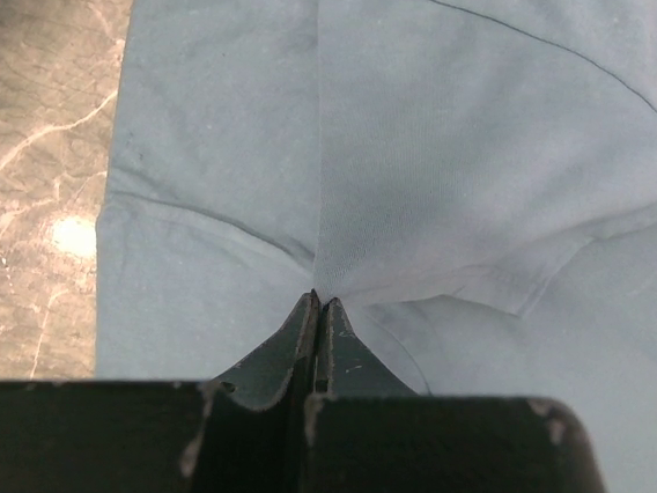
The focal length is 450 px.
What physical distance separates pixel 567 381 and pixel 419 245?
153 mm

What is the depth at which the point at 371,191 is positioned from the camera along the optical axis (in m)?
0.233

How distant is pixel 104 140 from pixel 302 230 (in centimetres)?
11.6

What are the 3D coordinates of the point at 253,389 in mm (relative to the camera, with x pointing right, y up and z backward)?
(-12, -24, -75)

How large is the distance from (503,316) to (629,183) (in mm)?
101

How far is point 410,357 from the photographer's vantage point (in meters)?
0.275

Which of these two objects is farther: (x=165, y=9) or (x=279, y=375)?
(x=165, y=9)

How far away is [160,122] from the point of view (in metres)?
0.243

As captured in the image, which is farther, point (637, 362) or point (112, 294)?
point (637, 362)

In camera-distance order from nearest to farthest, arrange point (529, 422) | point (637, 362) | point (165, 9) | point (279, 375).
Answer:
point (529, 422) → point (279, 375) → point (165, 9) → point (637, 362)

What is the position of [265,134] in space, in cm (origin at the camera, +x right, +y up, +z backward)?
(-3.4, 6.1, -24.8)

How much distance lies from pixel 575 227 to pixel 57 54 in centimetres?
29.5

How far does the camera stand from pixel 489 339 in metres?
0.276

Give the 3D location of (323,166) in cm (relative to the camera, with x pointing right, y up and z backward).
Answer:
(-0.3, 4.3, -24.3)

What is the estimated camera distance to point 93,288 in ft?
0.839

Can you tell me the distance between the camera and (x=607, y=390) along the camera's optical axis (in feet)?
0.945

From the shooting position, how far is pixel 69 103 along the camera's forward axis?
23.9cm

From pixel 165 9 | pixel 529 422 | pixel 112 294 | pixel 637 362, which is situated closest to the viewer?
pixel 529 422

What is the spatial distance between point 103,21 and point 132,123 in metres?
0.052

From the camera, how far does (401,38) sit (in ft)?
0.775

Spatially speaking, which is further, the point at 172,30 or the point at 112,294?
the point at 112,294

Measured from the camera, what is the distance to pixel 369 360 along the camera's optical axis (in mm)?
92

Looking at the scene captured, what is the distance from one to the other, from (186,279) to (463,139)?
0.559 feet
